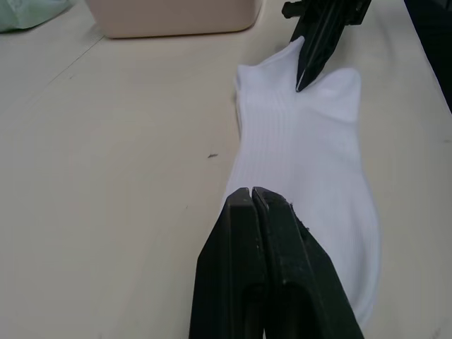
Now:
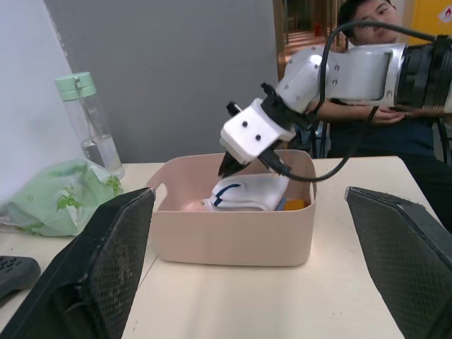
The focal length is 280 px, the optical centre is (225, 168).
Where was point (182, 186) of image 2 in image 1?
out of view
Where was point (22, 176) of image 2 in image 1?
out of view
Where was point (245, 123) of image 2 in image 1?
out of view
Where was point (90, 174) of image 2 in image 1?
out of view
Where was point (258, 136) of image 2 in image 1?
out of view
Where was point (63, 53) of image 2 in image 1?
out of view
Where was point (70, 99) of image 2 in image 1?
out of view
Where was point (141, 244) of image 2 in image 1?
on the gripper
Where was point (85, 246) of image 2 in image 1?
on the gripper
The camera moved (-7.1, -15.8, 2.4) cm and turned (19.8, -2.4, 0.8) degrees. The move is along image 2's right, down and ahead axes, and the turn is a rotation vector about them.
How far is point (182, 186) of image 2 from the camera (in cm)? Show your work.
Match in image 1: out of view, so can't triangulate
Depth by eye ≈ 48.9 cm
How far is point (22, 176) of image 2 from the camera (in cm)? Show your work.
Match in image 1: out of view, so can't triangulate
Depth by eye ≈ 60.4 cm
